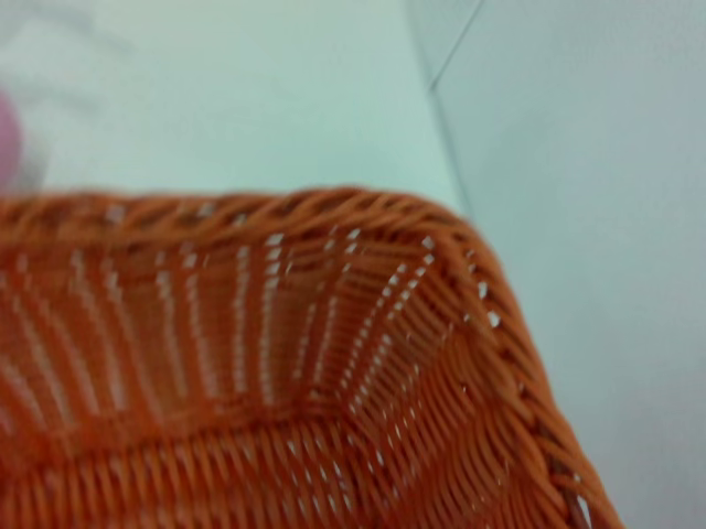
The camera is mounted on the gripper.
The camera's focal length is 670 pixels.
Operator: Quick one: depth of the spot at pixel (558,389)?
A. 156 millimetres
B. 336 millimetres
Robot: B
